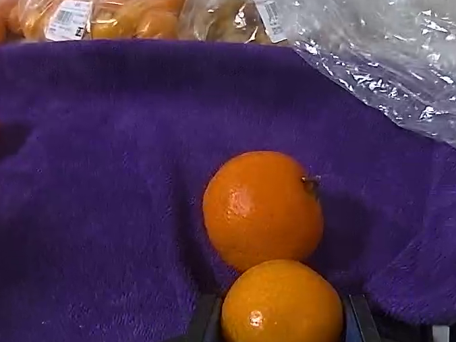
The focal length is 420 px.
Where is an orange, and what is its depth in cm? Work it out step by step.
Location: (260, 202)
Edge pixels: (204, 219), (317, 197)
Size in the image = sqrt((317 - 204)^2 + (219 - 197)^2) = 115 px
True size ≈ 3.7 cm
Distance = focal length * true size / size in the image = 420 * 3.7 / 115 = 13.5 cm
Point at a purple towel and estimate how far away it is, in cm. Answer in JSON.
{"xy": [62, 258], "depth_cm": 15.4}
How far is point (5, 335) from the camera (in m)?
0.13
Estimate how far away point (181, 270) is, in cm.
14.8
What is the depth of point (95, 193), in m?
0.18
